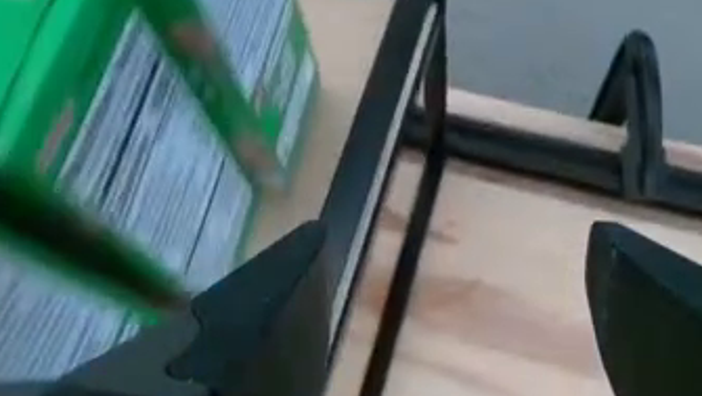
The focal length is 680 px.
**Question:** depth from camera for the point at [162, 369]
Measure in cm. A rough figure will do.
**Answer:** That's 6 cm.

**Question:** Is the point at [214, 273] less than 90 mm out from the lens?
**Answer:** no

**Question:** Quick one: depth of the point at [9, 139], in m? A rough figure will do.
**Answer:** Estimated at 0.11 m.

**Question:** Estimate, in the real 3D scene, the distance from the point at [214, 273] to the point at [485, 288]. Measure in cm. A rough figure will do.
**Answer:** That's roughly 20 cm.

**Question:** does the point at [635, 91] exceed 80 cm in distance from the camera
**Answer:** no

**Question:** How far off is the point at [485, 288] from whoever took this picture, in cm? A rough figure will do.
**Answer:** It's 36 cm away.

